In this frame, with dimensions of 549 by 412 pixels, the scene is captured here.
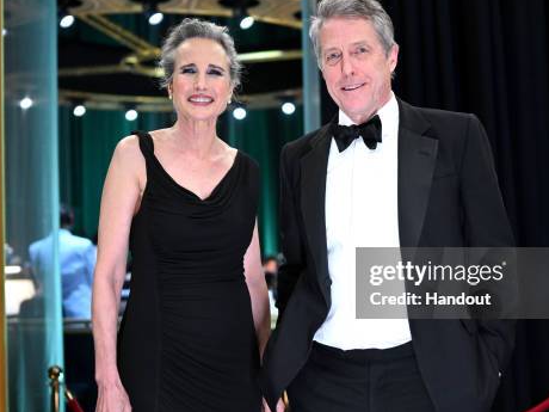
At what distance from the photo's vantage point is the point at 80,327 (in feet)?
17.5

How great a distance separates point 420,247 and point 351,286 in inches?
8.3

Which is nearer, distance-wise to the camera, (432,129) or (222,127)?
(432,129)

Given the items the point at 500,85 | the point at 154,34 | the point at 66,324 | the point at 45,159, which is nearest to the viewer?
the point at 500,85

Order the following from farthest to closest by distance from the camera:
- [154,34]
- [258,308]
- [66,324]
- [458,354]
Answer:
[154,34] → [66,324] → [258,308] → [458,354]

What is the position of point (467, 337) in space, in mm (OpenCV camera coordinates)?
(503, 343, 2035)

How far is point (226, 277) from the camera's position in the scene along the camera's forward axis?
2477 millimetres

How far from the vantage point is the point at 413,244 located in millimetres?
2008

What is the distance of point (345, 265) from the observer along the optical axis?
2.09 meters

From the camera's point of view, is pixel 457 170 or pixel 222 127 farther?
pixel 222 127

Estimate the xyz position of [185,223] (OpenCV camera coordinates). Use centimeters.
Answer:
(-27, 6, 242)

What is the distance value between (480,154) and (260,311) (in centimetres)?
95

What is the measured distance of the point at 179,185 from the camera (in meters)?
2.46

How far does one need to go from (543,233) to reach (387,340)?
1863 millimetres

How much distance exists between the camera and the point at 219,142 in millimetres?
2667

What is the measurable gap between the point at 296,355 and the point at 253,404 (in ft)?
1.56

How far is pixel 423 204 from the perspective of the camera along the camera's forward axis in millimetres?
2018

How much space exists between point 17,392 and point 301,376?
7.91 feet

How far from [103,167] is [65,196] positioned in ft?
2.97

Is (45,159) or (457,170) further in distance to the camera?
(45,159)

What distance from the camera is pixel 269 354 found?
7.10 feet

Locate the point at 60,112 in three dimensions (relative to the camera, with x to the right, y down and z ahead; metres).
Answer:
(-3.54, -1.54, 13.01)

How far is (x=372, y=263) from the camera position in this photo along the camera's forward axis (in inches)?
81.4
